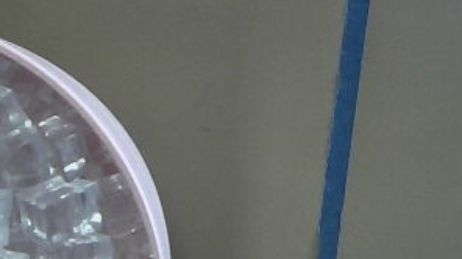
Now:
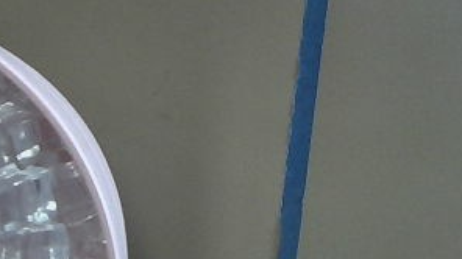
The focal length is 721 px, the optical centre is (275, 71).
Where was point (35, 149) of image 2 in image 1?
[81, 161]
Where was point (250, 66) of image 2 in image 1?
[290, 80]
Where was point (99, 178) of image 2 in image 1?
[142, 191]
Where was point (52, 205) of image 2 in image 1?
[97, 217]
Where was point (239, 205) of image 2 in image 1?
[278, 218]
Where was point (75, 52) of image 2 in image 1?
[118, 65]
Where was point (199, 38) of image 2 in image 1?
[239, 52]
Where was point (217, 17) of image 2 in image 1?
[258, 32]
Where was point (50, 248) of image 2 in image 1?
out of view
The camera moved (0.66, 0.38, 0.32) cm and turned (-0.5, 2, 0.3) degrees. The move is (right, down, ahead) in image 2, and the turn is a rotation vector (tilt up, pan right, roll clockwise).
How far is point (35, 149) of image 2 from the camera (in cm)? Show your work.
Match in image 1: (81, 161)
Lens distortion: small
With the camera's turn undone = (81, 161) rotated by (0.5, -2, -0.3) degrees = (54, 157)
Disparity in x = 54 − 35 = 19 px
Pixels from centre = 54 − 275 = -221 px
Depth = (focal length × move right − pixels from centre × move ahead) ÷ disparity = (721 × 0.66 − (-221) × 0.32) ÷ 19 = (475.86 − (-70.72)) ÷ 19 = 546.58 ÷ 19 = 28.8 cm
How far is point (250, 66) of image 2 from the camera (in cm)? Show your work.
Match in image 1: (290, 80)
Lens distortion: small
With the camera's turn undone = (290, 80) rotated by (0.5, -2, -0.3) degrees = (265, 74)
Disparity in x = 265 − 250 = 15 px
Pixels from centre = 265 − 275 = -10 px
Depth = (focal length × move right − pixels from centre × move ahead) ÷ disparity = (721 × 0.66 − (-10) × 0.32) ÷ 15 = (475.86 − (-3.2)) ÷ 15 = 479.06 ÷ 15 = 31.9 cm
